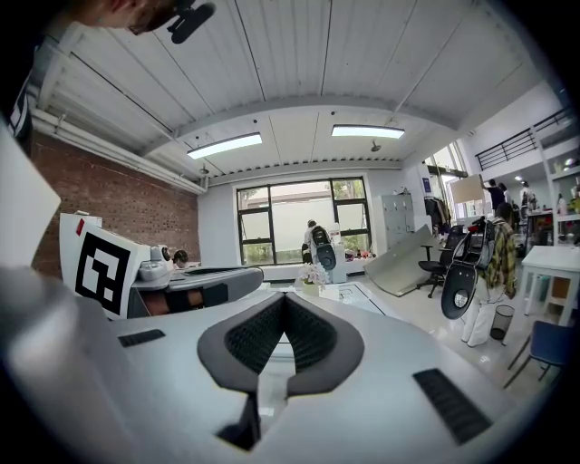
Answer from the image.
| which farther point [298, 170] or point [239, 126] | point [298, 170] |
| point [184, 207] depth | 293cm |
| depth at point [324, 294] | 78cm |
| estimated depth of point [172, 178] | 224cm |
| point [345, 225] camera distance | 348cm |
